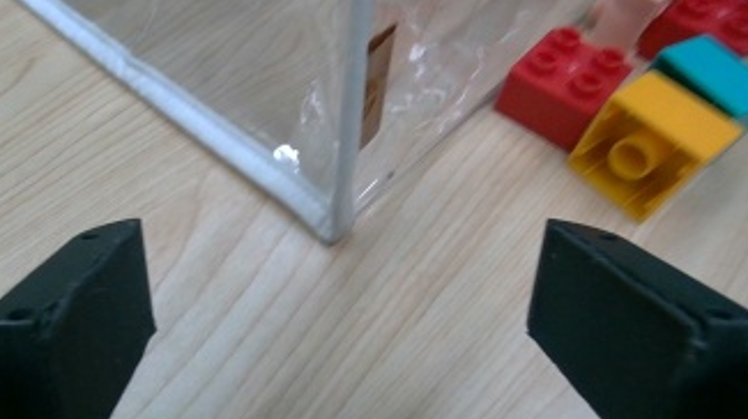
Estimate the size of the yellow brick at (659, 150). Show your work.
Actual size ≈ 3.2 cm
Opposite edges: (604, 106), (692, 176)
Size in the image = √((692 − 604)² + (176 − 106)²) = 112 px
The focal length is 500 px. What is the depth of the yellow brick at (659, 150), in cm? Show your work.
Distance = focal length × actual size / size in the image = 500 × 3.2 / 112 = 14.3 cm
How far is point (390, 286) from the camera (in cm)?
15.1
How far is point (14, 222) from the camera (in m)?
0.16
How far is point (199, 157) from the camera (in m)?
0.17
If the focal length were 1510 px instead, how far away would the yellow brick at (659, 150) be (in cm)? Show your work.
Distance = focal length × actual size / size in the image = 1510 × 3.2 / 112 = 43.1 cm
